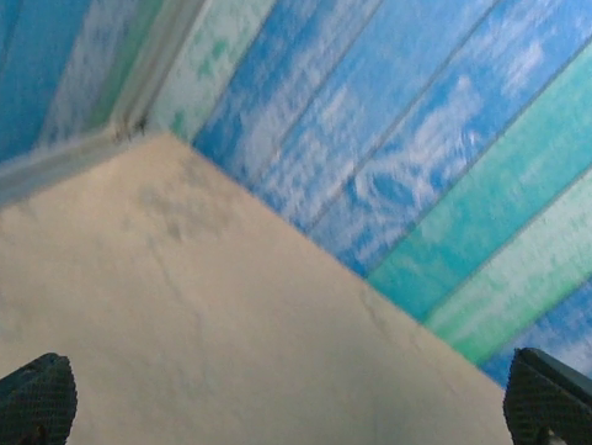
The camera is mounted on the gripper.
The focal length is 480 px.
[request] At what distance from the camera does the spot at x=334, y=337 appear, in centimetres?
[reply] That's 50.4 centimetres.
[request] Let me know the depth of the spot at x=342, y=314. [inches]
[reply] Looks like 21.2 inches.
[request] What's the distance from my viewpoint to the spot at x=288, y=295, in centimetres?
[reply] 51.0 centimetres from the camera.
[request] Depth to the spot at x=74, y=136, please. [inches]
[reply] Estimated at 21.9 inches.
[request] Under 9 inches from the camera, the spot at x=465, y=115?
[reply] No
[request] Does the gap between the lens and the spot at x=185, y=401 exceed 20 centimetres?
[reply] Yes
